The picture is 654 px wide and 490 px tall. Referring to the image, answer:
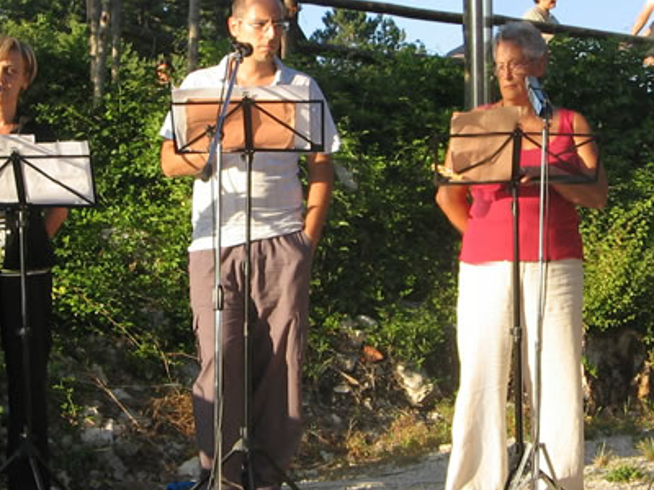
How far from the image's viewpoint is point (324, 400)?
938 centimetres

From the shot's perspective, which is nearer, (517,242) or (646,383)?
(517,242)

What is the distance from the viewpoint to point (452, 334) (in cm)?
976

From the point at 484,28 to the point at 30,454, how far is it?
4528 mm

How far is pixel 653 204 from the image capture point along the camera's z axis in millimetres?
10354

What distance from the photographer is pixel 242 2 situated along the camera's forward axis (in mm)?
6149

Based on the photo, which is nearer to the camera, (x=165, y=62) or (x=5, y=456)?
(x=5, y=456)

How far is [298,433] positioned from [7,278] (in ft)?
4.67

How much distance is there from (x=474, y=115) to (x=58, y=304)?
14.0 ft

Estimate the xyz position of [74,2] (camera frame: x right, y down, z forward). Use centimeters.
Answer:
(-254, -245, 1504)

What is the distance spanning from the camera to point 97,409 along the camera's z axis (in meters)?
8.51

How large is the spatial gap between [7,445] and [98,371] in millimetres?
2137

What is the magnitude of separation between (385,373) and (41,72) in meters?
3.58

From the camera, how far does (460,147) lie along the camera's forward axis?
5.38 meters

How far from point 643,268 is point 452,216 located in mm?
4208

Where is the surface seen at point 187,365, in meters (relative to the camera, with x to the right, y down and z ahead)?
(-0.86, 0.74, 9.17)

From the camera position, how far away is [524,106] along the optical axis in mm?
5615

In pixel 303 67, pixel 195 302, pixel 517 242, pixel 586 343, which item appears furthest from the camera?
pixel 303 67

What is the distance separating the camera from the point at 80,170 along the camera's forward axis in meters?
6.10

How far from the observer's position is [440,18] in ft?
42.1

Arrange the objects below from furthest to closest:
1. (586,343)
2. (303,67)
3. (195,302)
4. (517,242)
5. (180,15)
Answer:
(180,15), (303,67), (586,343), (195,302), (517,242)

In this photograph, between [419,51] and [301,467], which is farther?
[419,51]

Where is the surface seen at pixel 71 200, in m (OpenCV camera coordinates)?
(-1.05, -0.19, 6.15)
